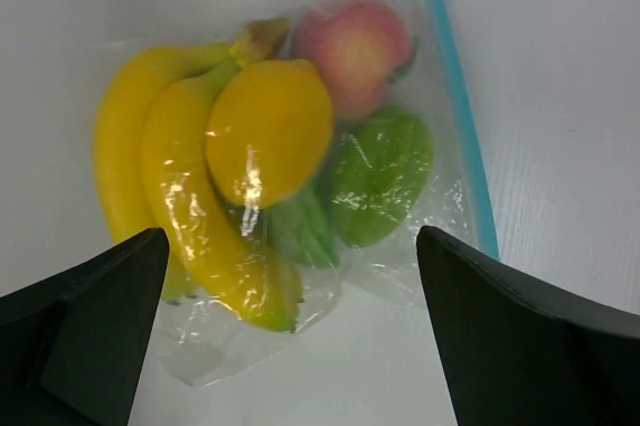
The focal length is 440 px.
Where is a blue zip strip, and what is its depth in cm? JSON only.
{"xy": [440, 15], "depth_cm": 29.9}
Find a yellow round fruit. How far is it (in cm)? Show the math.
Position in the image: (271, 123)
Opposite edges: (269, 60), (269, 206)
Span in the image = 206 - 60 = 146 px
Actual span: about 8.0 cm
Distance = focal length * actual span / span in the image = 440 * 8.0 / 146 = 24.1 cm
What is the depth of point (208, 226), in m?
0.238
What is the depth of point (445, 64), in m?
0.301
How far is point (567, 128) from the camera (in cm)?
29.5
